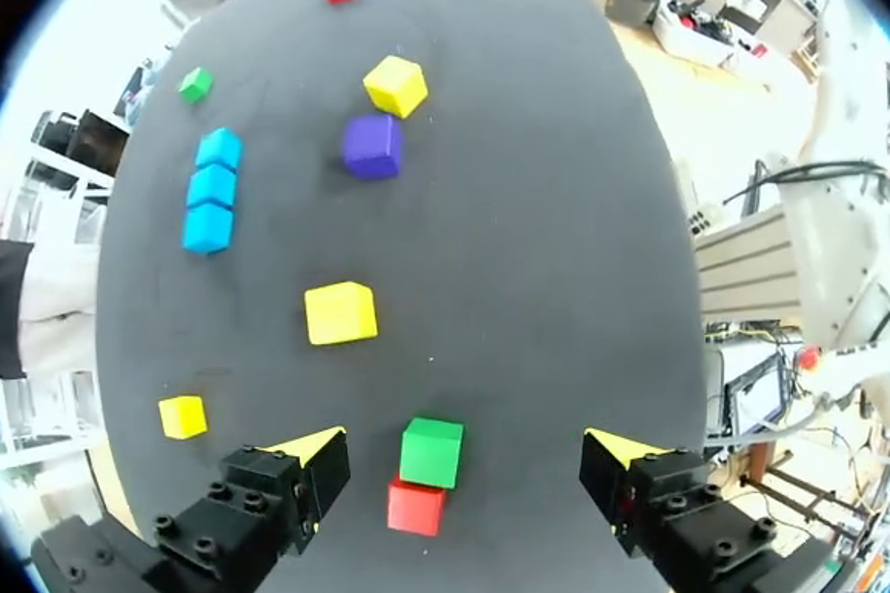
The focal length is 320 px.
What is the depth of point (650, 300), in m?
0.181
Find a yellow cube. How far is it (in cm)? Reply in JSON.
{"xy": [342, 315], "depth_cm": 16.0}
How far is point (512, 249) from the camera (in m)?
0.187
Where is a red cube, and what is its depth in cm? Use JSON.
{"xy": [412, 504], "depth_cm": 15.3}
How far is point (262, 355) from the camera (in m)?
0.194
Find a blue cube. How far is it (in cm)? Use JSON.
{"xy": [208, 231], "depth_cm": 17.8}
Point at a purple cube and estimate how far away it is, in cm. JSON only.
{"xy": [372, 140], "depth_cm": 16.6}
